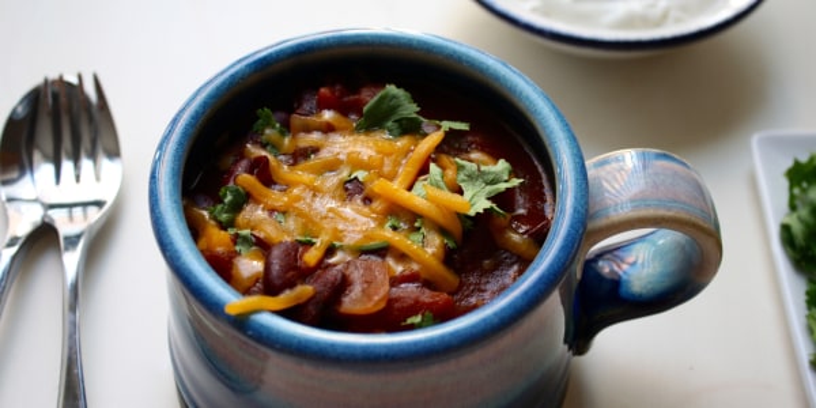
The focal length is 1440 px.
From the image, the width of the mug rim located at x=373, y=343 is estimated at 102mm.
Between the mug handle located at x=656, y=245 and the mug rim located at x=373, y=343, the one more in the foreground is the mug rim.
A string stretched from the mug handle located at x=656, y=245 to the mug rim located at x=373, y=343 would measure 100mm.
